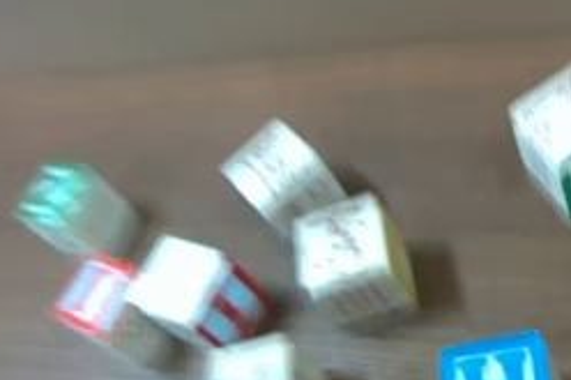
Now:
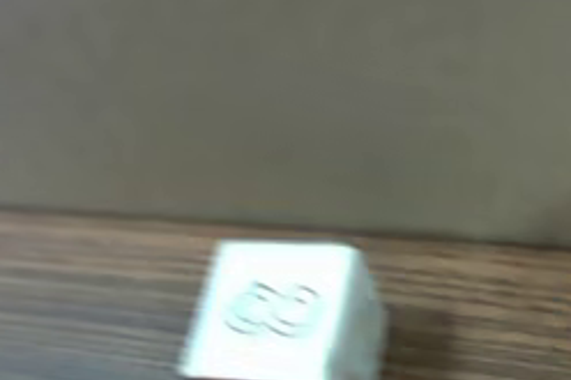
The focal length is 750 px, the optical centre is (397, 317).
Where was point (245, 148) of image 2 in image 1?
out of view
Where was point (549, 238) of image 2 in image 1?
out of view
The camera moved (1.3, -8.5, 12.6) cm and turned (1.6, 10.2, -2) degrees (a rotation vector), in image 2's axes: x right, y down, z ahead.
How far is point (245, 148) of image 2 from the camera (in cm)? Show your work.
Match in image 1: out of view, so can't triangulate
Depth ≈ 17.3 cm
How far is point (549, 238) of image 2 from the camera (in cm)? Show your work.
Match in image 1: out of view, so can't triangulate
Depth ≈ 17.3 cm
